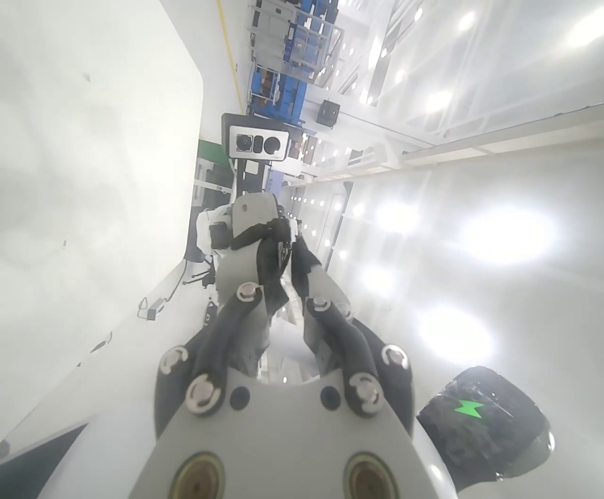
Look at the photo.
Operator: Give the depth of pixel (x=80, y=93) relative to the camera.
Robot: I'd estimate 257 mm.
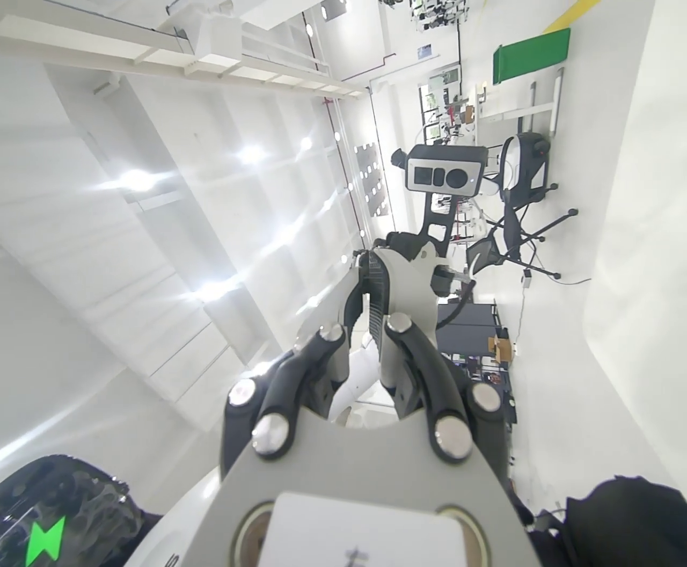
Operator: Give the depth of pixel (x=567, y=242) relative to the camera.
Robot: I'd estimate 1886 mm.
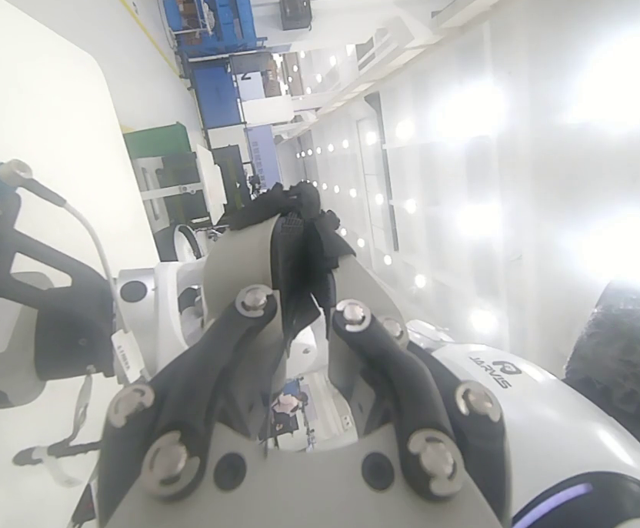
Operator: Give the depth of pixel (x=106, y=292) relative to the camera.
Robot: I'd estimate 199 mm.
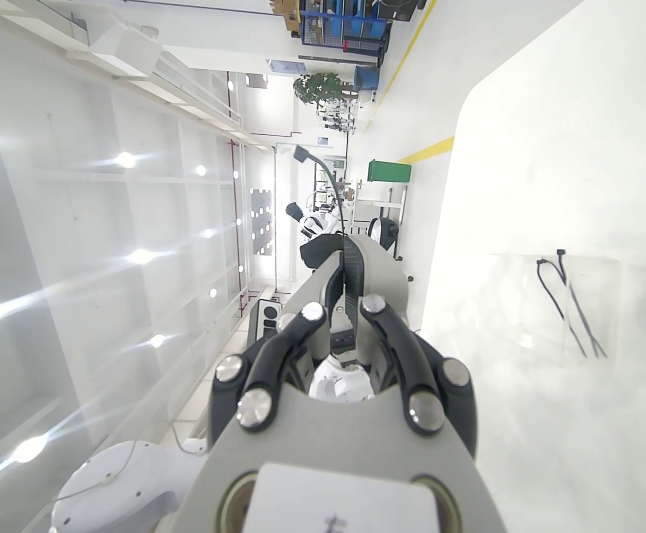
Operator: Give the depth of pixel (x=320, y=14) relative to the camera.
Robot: I'd estimate 3734 mm.
